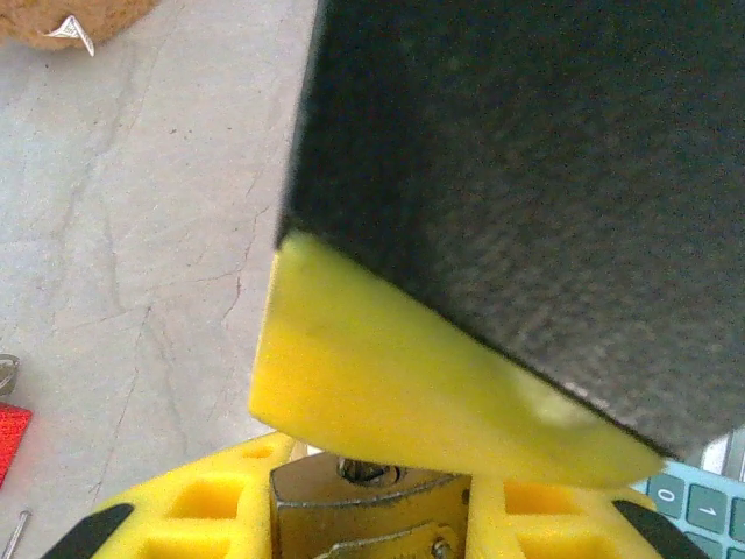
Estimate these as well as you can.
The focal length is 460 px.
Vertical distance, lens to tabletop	10.0 inches
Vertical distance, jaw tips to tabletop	6.1 inches
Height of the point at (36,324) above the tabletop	0.0 inches
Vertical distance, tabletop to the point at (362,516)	7.5 inches
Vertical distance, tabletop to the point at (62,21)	1.4 inches
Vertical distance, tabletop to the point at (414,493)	7.4 inches
